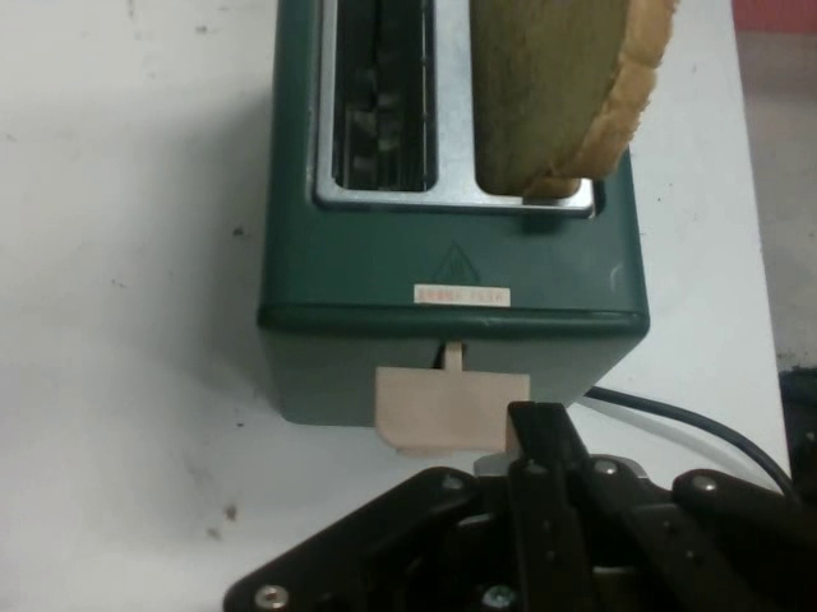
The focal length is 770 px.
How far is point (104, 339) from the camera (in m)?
0.375
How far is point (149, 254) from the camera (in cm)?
39.2
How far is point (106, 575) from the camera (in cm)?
33.9
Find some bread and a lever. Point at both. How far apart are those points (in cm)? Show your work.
Bread: pixel (562, 88), depth ≈ 23.0 cm
Lever: pixel (441, 408), depth ≈ 24.2 cm
Difference across the image ≈ 10.3 cm
Depth difference = 24.2 - 23.0 = 1.2 cm
Straight-line distance = sqrt(difference across the image^2 + depth difference^2) = sqrt(10.3^2 + 1.2^2) = 10.4 cm
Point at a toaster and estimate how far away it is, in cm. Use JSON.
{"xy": [448, 256], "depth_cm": 24.6}
